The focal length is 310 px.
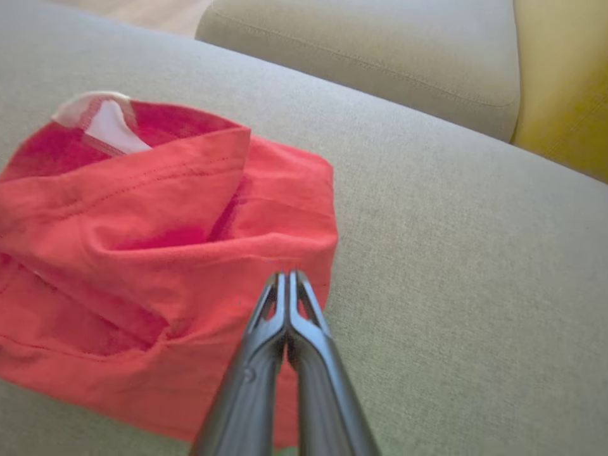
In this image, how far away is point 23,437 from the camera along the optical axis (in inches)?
5.31

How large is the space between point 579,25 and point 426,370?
0.498 metres

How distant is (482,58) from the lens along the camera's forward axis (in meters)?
0.518

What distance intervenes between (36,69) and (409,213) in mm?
399

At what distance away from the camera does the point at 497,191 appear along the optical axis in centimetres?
27.9

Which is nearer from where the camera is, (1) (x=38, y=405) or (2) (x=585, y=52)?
(1) (x=38, y=405)

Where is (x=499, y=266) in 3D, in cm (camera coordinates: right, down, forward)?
(13.7, 2.7, 23.0)

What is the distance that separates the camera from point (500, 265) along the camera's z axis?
0.230m

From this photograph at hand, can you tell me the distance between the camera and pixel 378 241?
225 millimetres

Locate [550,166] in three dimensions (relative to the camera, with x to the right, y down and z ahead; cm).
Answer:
(24.3, -6.0, 32.1)

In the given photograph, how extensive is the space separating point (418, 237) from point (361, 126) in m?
0.132

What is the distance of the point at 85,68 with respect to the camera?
312 mm

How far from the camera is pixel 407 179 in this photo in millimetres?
269

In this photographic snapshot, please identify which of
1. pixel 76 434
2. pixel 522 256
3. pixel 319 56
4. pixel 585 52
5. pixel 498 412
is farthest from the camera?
pixel 319 56

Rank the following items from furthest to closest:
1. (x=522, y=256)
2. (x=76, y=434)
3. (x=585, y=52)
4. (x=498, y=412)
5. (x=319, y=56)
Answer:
(x=319, y=56) → (x=585, y=52) → (x=522, y=256) → (x=498, y=412) → (x=76, y=434)

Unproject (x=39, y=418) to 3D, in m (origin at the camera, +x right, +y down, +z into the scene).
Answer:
(-0.129, 0.094, 0.139)

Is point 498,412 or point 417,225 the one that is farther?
point 417,225

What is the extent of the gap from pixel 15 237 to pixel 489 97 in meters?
0.564

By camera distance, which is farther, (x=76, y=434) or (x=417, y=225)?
(x=417, y=225)

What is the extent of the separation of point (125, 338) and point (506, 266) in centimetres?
24.6

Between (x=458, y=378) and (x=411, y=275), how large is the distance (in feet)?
0.209

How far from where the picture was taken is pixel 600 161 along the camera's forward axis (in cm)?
40.3

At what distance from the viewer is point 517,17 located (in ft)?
2.099
